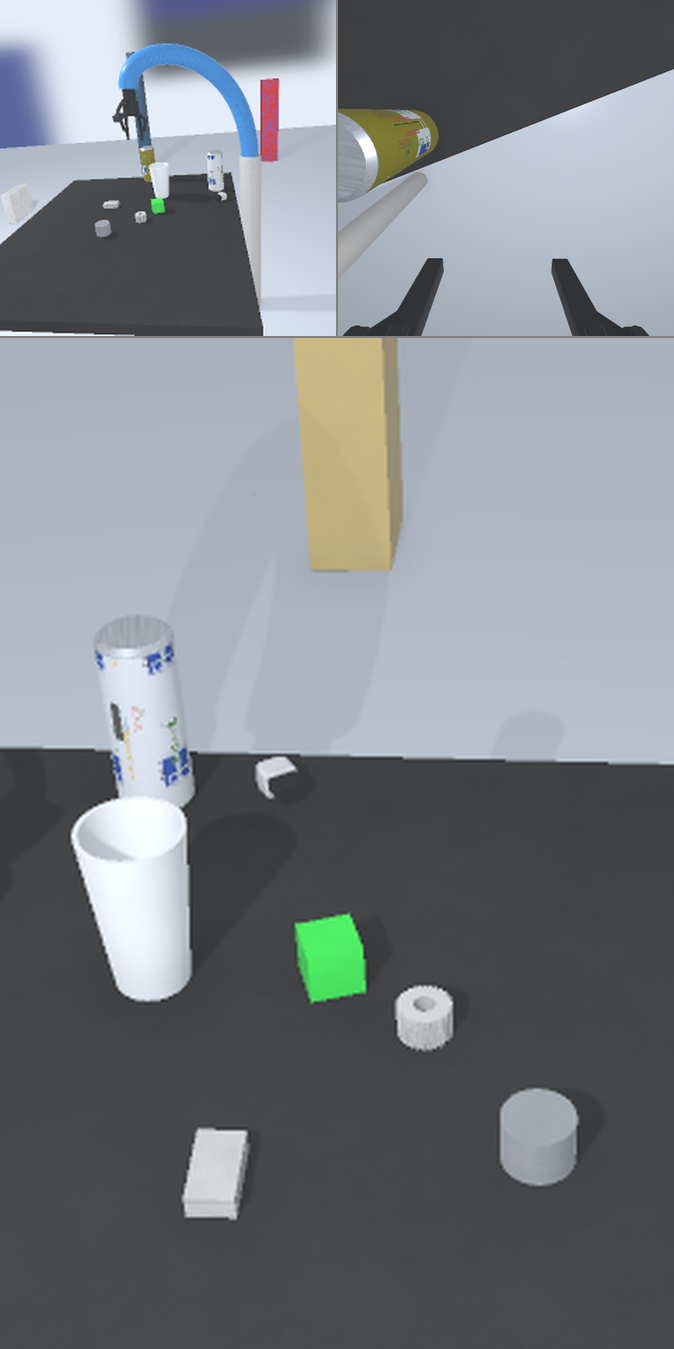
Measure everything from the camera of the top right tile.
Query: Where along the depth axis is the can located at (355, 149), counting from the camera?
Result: Approximately 4.1 inches.
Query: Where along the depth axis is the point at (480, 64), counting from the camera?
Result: Approximately 8.6 inches.
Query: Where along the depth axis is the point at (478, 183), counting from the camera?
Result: Approximately 43.1 inches.
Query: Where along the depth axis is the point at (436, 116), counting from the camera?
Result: Approximately 9.1 inches.
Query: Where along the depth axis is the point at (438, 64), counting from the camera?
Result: Approximately 8.5 inches.
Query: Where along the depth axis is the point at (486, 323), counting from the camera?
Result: Approximately 53.5 inches.
